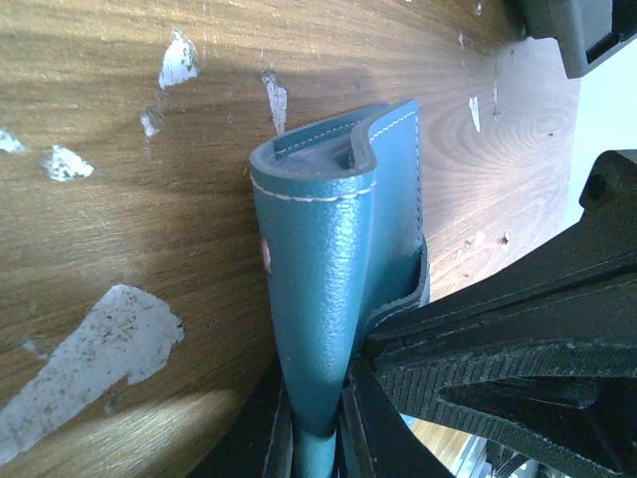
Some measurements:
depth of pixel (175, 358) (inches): 2.9
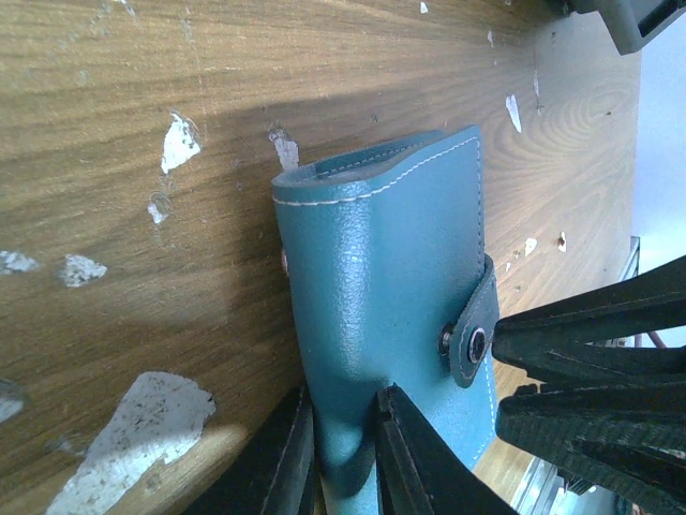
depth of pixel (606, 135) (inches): 13.7
